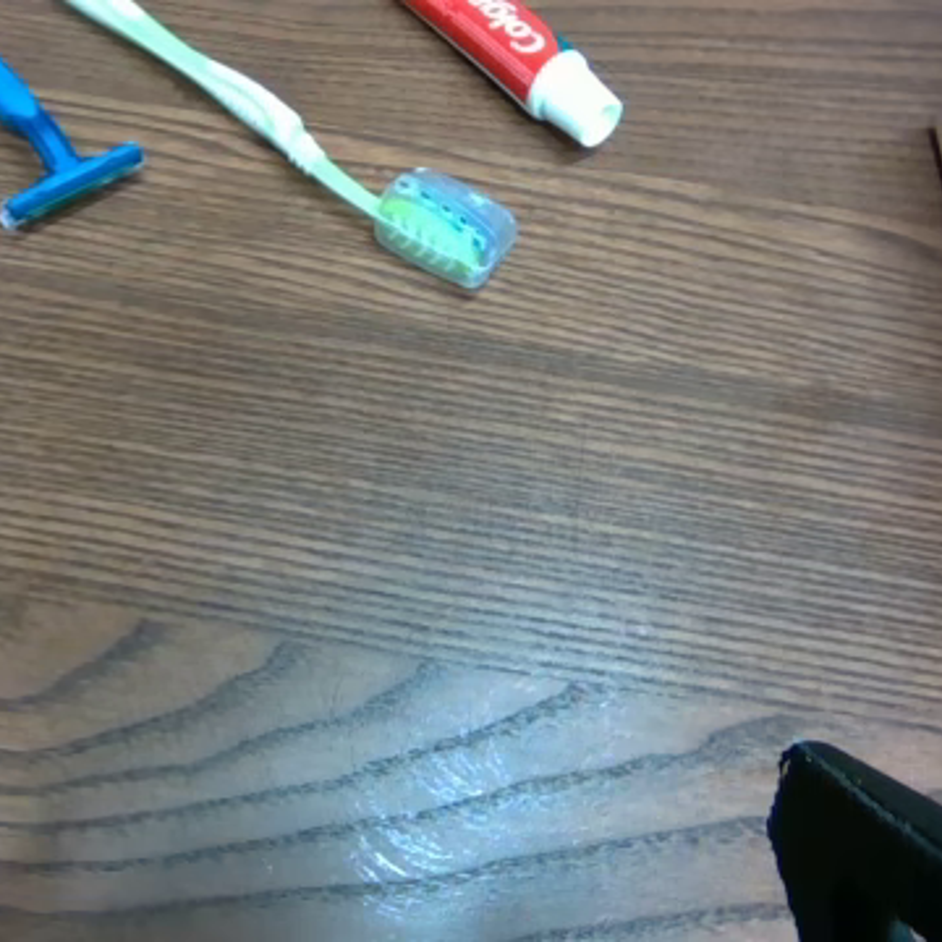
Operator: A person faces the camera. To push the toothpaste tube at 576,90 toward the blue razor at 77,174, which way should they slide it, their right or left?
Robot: Right.
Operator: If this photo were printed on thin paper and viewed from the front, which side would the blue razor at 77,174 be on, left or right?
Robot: Left.
